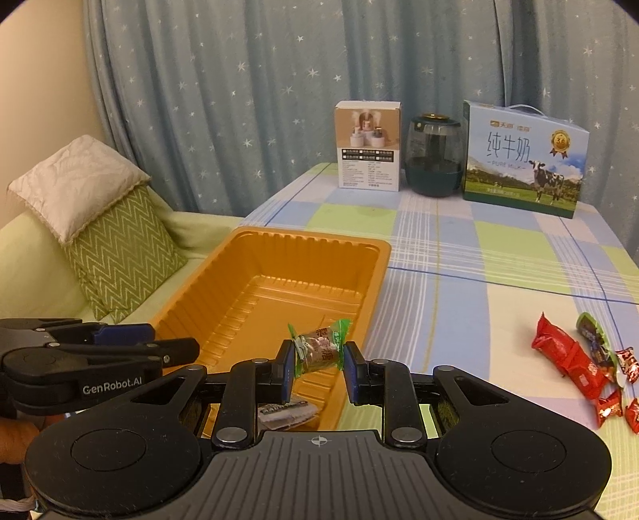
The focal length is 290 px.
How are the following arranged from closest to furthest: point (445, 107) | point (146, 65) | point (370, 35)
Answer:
point (370, 35) → point (445, 107) → point (146, 65)

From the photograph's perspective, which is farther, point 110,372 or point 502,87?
point 502,87

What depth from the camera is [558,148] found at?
0.407 m

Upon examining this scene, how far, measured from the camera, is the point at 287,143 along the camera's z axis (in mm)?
874

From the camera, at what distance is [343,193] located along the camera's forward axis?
2.015 ft

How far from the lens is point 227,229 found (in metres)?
0.966

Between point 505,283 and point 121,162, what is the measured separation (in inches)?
46.48

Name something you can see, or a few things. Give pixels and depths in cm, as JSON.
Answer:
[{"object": "green-wrapped candy", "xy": [319, 347], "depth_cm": 13.9}, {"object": "dark jar", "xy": [433, 153], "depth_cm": 52.6}, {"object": "white box", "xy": [368, 145], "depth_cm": 56.6}, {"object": "milk carton", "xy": [523, 159], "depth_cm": 45.7}]

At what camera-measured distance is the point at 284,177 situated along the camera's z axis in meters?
0.955

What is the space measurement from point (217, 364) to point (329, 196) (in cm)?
42.3

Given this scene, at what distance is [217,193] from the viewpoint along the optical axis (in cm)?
110.7

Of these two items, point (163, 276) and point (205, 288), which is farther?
point (163, 276)

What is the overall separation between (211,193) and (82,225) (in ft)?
1.742

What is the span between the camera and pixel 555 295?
324 millimetres

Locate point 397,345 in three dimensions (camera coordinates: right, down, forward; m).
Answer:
(0.084, 0.073, 0.309)

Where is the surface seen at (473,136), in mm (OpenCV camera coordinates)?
(300, -271, 476)

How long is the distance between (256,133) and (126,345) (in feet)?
2.768

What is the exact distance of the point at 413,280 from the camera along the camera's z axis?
1.268 ft
